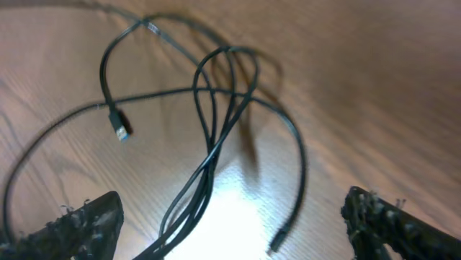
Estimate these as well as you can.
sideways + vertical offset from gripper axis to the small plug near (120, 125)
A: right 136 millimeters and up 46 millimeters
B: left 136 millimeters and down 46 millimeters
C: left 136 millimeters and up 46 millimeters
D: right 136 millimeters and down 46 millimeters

B

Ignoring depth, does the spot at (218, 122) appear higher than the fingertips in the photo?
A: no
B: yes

B

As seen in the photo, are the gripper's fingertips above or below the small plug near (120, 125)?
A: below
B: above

A

